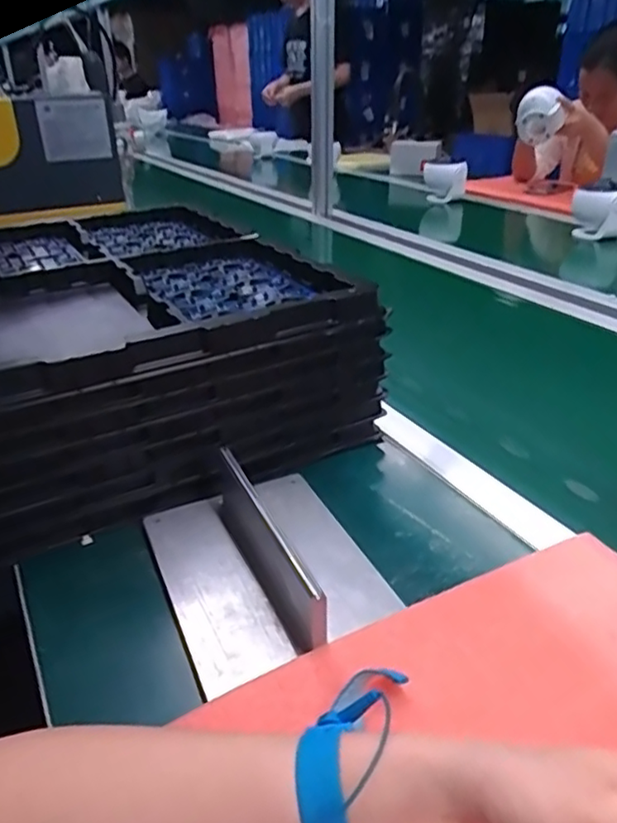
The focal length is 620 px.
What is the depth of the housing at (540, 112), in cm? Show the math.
Endpoints: (539, 86), (539, 144)
True span ~ 15.0 cm
Span in pixels = 144 - 86 = 58 px
Depth = focal length * true span / span in pixels = 620 * 15.0 / 58 = 160.3 cm
